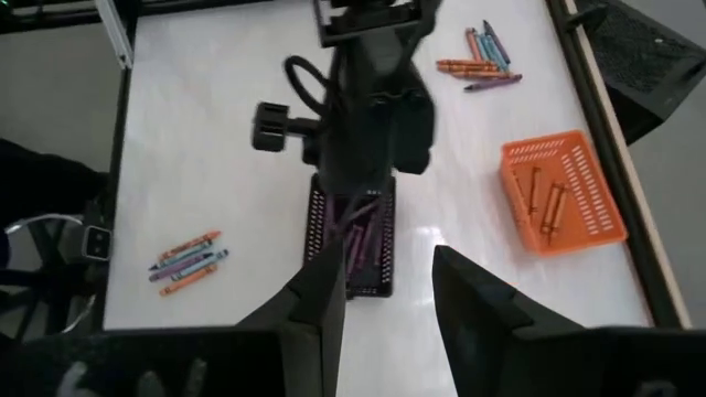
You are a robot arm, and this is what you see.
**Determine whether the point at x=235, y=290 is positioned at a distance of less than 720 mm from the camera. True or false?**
true

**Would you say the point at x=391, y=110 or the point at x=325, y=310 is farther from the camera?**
point at x=391, y=110

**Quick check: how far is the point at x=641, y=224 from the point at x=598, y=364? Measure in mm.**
548

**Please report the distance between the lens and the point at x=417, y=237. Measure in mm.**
497

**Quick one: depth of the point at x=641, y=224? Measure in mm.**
465

